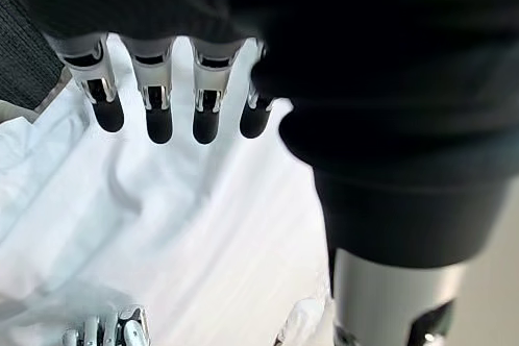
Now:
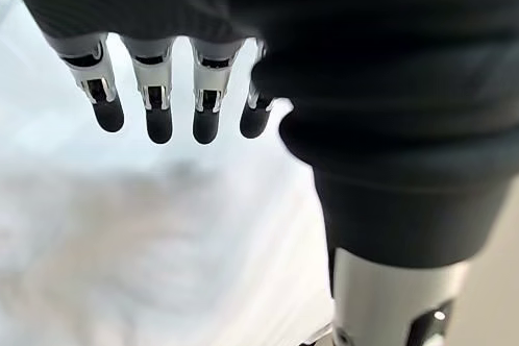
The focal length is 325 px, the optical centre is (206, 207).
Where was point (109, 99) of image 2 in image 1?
on the gripper
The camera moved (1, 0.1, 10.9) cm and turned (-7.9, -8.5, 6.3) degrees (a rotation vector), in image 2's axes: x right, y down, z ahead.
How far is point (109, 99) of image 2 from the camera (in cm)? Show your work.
In image 1: it moves with the camera, so can't triangulate
Estimated depth: about 14.8 cm
